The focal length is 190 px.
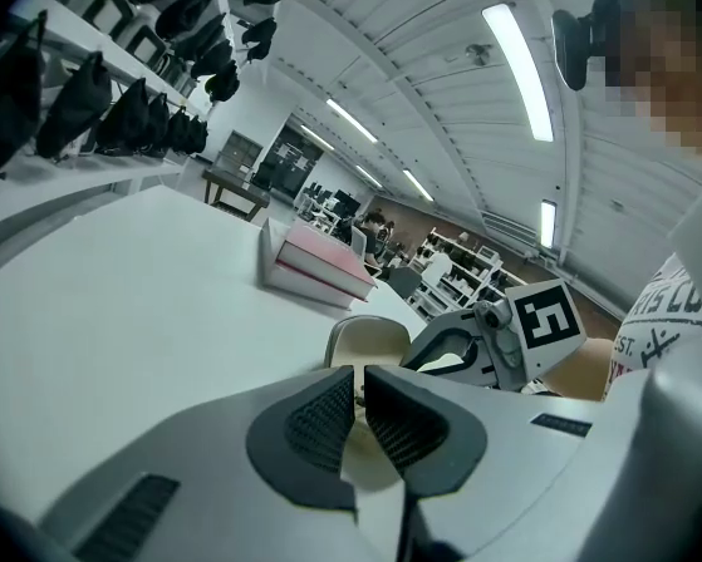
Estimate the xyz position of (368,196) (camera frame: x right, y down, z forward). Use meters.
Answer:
(0.450, -2.192, 4.608)

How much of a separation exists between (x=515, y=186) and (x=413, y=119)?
1985mm

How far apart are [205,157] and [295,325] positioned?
5460 millimetres

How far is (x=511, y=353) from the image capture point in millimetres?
149

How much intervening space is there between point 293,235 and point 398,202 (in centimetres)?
489.1

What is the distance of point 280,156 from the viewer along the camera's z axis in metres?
4.248

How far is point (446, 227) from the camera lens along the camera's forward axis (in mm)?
4286

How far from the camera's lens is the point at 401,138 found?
319.1cm

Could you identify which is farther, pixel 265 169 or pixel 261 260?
pixel 265 169

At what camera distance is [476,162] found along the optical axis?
8.060ft

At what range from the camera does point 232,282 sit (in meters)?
0.228

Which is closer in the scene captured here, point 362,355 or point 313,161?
point 362,355

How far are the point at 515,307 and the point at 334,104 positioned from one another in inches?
153.70

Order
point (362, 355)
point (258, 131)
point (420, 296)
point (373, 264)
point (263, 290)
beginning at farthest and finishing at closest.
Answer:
point (258, 131) > point (420, 296) > point (373, 264) > point (263, 290) > point (362, 355)

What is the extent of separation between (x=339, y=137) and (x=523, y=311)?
18.012 feet

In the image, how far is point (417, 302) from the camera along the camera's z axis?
11.013 feet

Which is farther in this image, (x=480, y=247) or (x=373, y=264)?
(x=480, y=247)

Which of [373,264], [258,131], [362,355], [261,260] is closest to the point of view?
[362,355]

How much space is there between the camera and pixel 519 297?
15.2cm

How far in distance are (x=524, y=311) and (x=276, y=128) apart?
559.0cm

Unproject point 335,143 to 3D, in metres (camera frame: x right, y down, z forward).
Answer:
(-0.404, -3.561, 4.227)

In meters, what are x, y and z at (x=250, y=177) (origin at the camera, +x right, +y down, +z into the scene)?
(-2.546, -2.595, 4.086)

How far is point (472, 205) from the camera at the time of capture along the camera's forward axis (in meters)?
3.646
